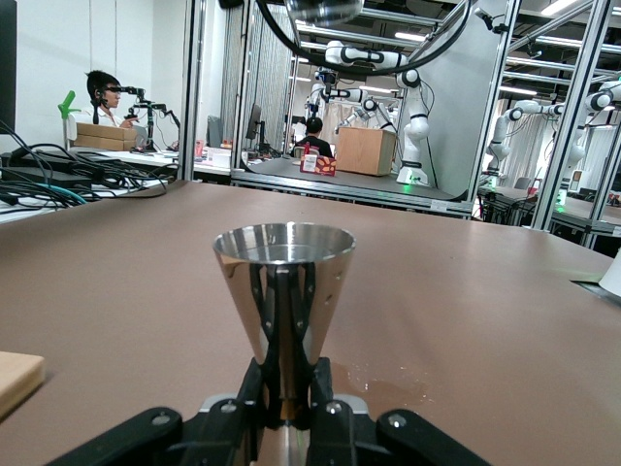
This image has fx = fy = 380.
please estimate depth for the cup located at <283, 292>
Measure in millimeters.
The range from the camera to the cup located at <283, 292> is 102 mm.
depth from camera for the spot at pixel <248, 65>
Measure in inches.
The z-distance from the camera to the spot at pixel <248, 65> is 71.9 in.
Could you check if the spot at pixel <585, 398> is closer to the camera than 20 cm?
no
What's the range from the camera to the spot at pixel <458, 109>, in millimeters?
The z-distance from the camera to the spot at pixel <458, 109> is 2198 mm.
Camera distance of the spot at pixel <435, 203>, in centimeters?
Measured from the camera, the spot at pixel <435, 203> is 179.6 cm away.
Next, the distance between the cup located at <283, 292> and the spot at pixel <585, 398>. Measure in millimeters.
The direct distance between the cup located at <283, 292> and the spot at pixel <585, 398> works out to 335 mm.
